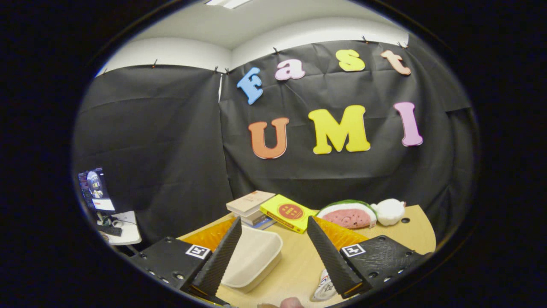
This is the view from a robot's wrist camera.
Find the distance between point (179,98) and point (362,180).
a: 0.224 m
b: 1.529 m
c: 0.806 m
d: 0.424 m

b

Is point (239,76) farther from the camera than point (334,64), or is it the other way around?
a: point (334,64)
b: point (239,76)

b

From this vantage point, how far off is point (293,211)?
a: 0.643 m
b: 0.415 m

a

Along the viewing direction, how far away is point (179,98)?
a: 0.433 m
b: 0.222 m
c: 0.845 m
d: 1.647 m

c

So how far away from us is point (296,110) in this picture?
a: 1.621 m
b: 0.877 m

b

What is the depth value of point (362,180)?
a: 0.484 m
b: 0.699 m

b

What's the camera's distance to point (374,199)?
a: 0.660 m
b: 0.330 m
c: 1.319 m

a

